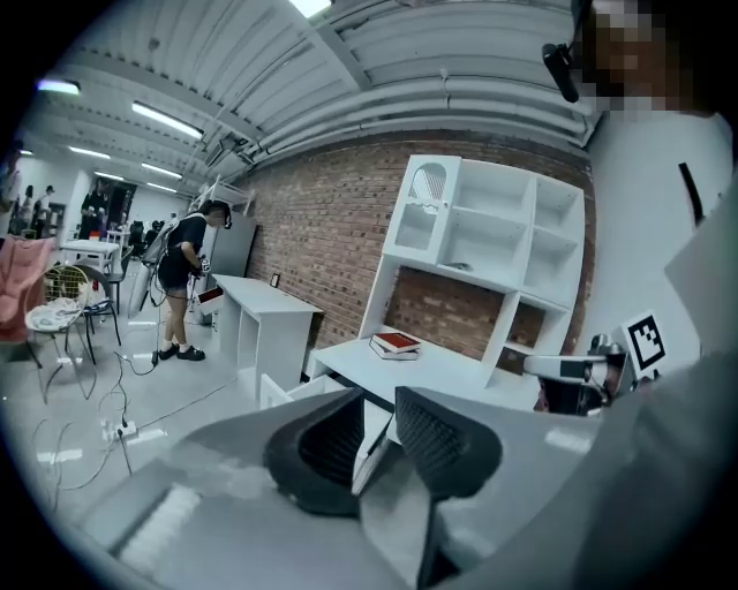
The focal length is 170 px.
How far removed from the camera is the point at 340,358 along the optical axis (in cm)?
69.8

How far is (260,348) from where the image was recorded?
1018mm

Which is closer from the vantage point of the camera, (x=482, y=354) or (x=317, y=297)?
(x=482, y=354)

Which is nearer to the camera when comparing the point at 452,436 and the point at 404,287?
the point at 452,436

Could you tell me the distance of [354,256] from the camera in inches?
53.64

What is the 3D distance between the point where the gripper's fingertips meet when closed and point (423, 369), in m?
0.80

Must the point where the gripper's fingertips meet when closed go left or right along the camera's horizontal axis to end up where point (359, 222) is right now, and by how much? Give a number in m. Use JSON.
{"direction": "left", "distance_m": 0.131}

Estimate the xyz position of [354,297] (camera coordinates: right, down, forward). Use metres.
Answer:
(-0.153, 0.001, 1.351)

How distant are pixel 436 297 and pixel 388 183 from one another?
3.225ft

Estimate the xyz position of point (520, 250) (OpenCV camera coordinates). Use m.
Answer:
(0.729, -0.236, 0.702)

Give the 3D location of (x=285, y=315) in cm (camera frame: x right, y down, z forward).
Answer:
(-61.8, 12.1, 113.2)

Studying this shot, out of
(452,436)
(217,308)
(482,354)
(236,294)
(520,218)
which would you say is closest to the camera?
(452,436)

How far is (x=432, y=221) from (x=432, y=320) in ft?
2.00

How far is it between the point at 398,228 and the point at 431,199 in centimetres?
23.2

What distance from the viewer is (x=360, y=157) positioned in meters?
1.38

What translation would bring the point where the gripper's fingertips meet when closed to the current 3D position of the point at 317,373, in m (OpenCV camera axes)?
(-0.256, 0.281, 0.598)

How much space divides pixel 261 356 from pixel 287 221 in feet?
4.83

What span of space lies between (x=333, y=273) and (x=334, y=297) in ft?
0.68

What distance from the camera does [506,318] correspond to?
71.0 centimetres

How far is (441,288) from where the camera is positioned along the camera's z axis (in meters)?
1.08

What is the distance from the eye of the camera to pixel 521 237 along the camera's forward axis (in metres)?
0.69

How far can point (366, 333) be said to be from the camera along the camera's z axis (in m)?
1.03

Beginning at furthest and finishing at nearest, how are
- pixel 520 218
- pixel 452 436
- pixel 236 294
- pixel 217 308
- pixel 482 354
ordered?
pixel 217 308
pixel 236 294
pixel 482 354
pixel 520 218
pixel 452 436

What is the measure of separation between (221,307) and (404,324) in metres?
1.66

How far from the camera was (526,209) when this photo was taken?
2.188 ft

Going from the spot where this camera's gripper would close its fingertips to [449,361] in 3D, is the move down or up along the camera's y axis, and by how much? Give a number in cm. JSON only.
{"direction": "down", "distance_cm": 31.5}
